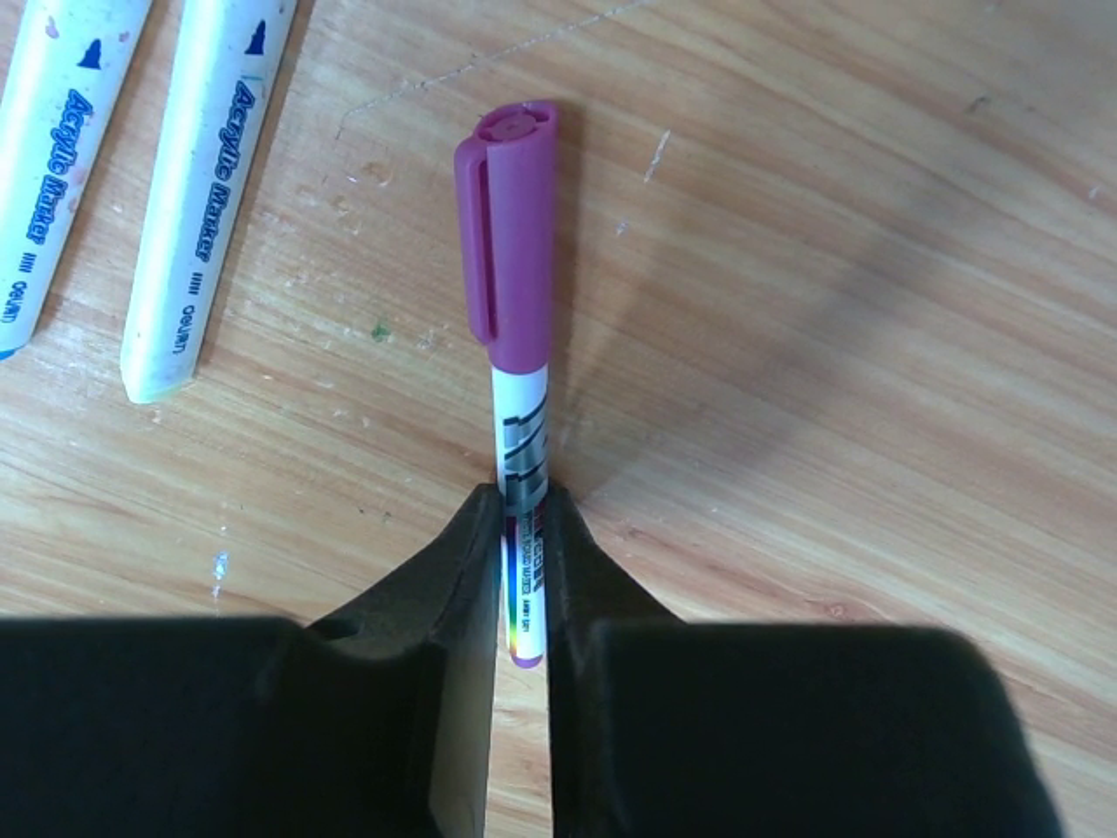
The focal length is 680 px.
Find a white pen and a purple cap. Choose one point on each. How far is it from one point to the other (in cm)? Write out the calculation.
White pen: pixel (231, 39), depth ≈ 8.7 cm
Purple cap: pixel (507, 164), depth ≈ 9.3 cm
Offset across the image ≈ 3.8 cm
Depth offset = 9.3 - 8.7 = 0.6 cm
Total distance = √(offset across the image² + depth offset²) = √(3.8² + 0.6²) = 3.8 cm
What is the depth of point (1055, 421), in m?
0.12
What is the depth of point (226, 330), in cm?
13.3
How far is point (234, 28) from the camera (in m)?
0.09
